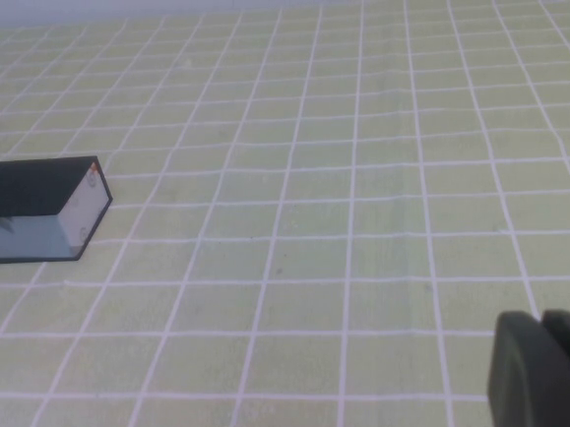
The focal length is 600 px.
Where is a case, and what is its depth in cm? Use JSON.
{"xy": [44, 196], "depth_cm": 37.5}
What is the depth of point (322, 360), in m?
0.31
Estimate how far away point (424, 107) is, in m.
0.50
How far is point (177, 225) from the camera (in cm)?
40.5
